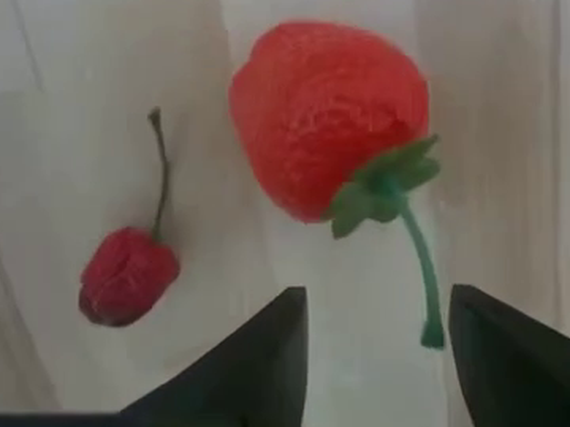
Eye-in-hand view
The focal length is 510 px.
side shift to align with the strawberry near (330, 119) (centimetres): 1.1 to the left
